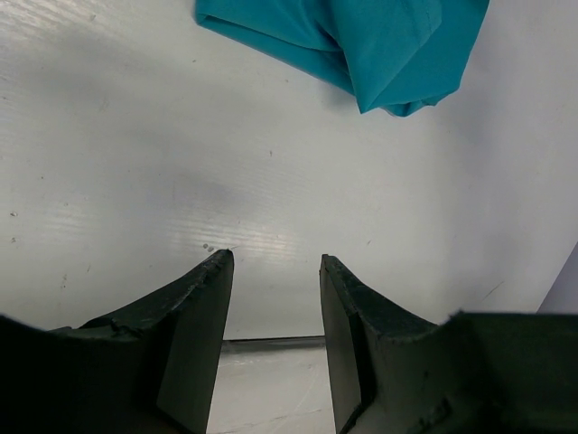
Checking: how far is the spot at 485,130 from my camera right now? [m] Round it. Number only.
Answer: 0.38
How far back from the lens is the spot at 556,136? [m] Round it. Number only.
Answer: 0.46
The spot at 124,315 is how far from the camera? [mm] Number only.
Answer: 80
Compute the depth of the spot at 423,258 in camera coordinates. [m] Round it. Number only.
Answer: 0.41
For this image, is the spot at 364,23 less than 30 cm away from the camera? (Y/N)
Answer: Y
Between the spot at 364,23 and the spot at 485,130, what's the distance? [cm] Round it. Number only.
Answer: 25
